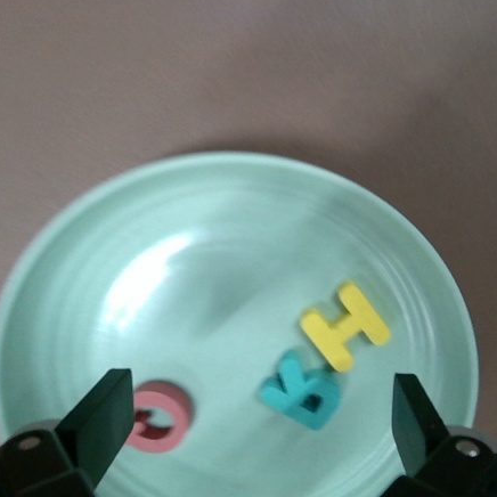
Is the mint-green plate at x=178, y=275 less than 4.1 cm from the gripper's fingertips? no
